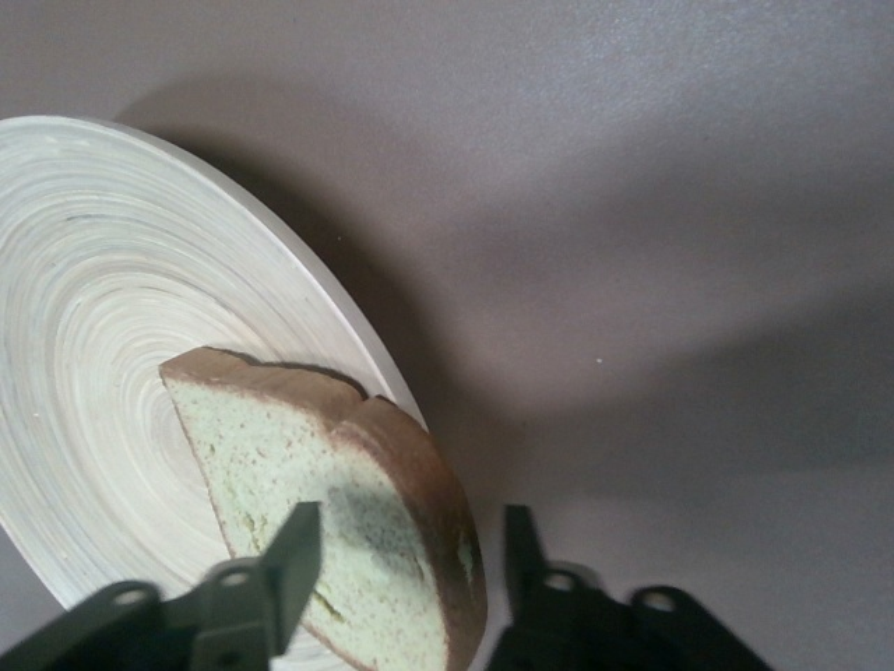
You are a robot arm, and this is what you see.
Q1. Suppose you trimmed away the right half of the picture. Would most of the bread at (281,436) remain?
A1. Yes

Q2. Because of the plate at (141,257), which side of the frame is the risky lane, right or left?
A2. Left

